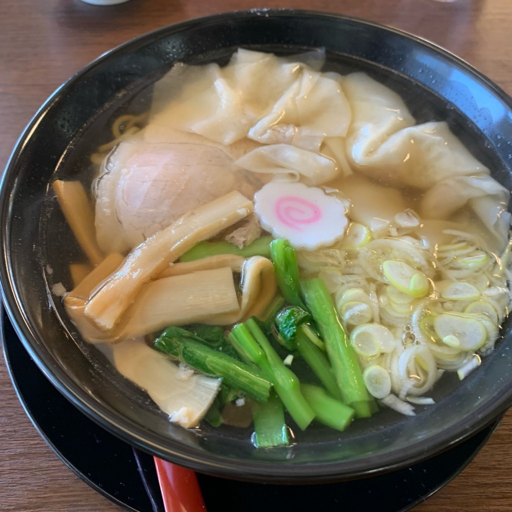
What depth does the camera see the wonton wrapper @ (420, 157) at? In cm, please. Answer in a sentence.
It's about 30.5 centimetres away.
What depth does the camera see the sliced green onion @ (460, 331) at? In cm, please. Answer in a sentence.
It's about 25.8 centimetres away.
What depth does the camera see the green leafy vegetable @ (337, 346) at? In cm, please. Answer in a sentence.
It's about 25.3 centimetres away.
